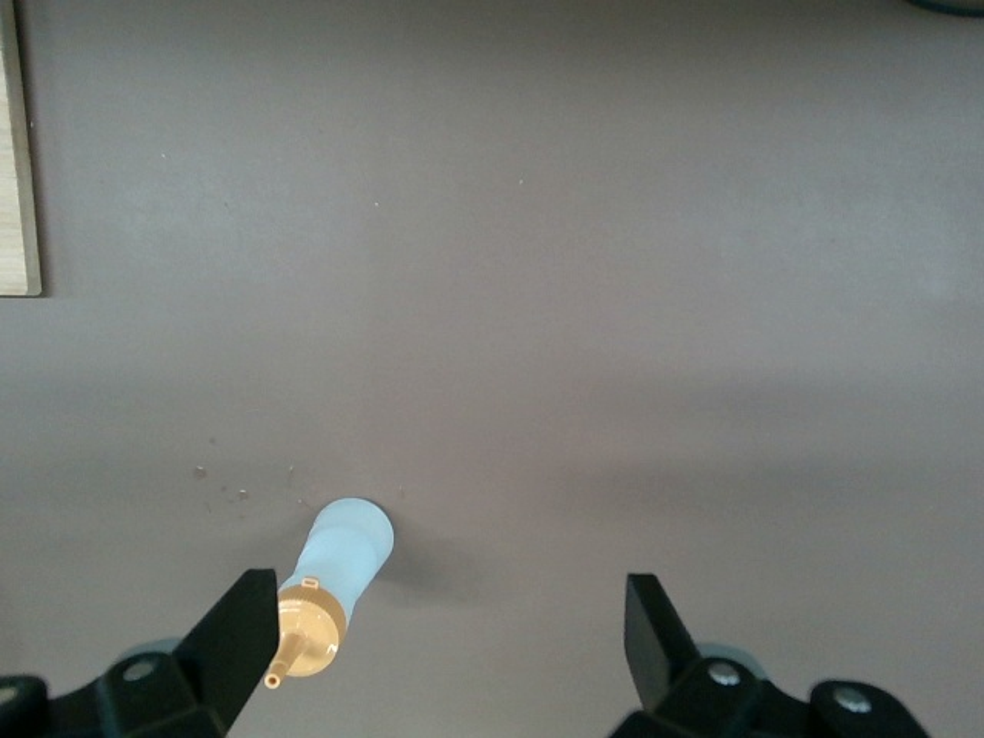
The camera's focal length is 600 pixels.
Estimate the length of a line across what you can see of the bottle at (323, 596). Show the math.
True size ~ 4.7 cm
Edges: (289, 578), (351, 611)
Size in the image = sqrt((351 - 289)**2 + (611 - 578)**2) = 70 px
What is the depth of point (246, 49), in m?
0.465
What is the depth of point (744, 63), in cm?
47.0
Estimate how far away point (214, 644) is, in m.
0.114
